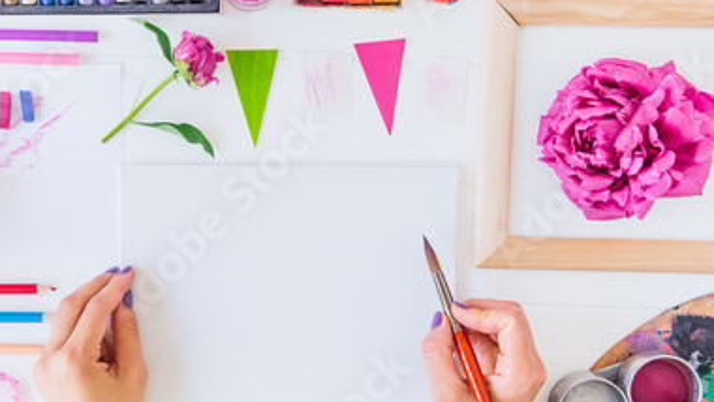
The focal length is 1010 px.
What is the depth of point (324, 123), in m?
0.73
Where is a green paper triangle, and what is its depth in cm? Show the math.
Location: (252, 83)
Endpoints: (250, 49), (256, 145)
Apparent span = sqrt((256 - 250)^2 + (145 - 49)^2) = 96 px
True span: about 6.9 cm
Depth = focal length * true span / apparent span = 1010 * 6.9 / 96 = 72.6 cm
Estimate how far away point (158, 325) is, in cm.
73.0
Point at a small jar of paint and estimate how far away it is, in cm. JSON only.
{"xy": [662, 387], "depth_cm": 71.0}
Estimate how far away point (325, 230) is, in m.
0.73
